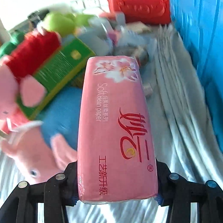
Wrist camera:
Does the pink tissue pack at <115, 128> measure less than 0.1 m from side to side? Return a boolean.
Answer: true
